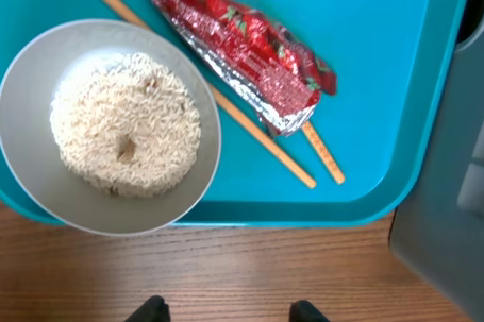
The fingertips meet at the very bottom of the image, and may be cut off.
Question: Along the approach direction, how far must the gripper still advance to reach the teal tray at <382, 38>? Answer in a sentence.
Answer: Ignoring sideways offset, the teal tray at <382, 38> is ahead of the fingertips along the gripper's pointing direction by 7.0in.

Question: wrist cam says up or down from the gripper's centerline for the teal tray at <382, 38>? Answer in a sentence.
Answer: To point straight at the teal tray at <382, 38>, the robot's hand shifts in its camera picture up.

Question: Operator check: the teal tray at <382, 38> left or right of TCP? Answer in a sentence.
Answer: The lateral correction needed for the teal tray at <382, 38> is to the right.

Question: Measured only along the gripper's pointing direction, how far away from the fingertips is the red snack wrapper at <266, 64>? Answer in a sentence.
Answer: To be level with the red snack wrapper at <266, 64>, the gripper must still advance 5.6in.

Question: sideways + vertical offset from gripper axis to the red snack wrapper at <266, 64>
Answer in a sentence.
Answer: The sideways and vertical offset from the gripper's axis to the red snack wrapper at <266, 64> is 0.8in right and 2.0in up.

